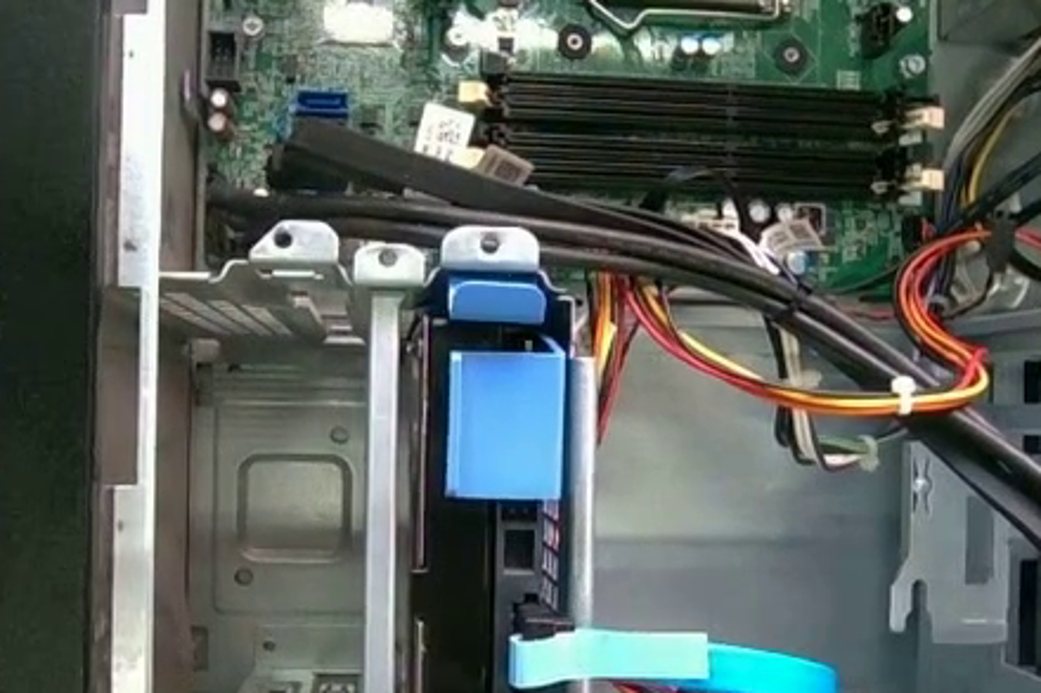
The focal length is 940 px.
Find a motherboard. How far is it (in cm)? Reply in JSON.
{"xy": [632, 13], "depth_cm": 31.1}
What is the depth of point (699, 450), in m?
0.33
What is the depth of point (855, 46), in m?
0.32
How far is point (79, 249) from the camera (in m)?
0.14
